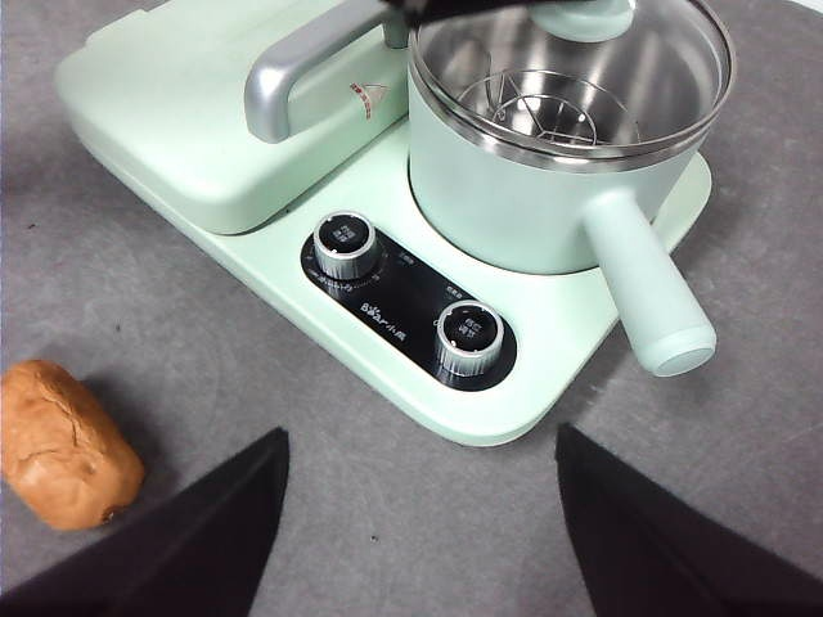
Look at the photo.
If a gradient fades the image to black at its top edge, which of the knob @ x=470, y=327 or the potato would be dimmed more?
The knob
If the items were numbered upward starting from the bottom of the picture, which of the knob or the potato gets the larger number?
The knob
Which image half, left or right, should the arm drop a lid in so it is on the other side from the potato?
Right
Suppose the image were accidentally flipped horizontally. Would the knob then show up to the left or right of the potato?
Left
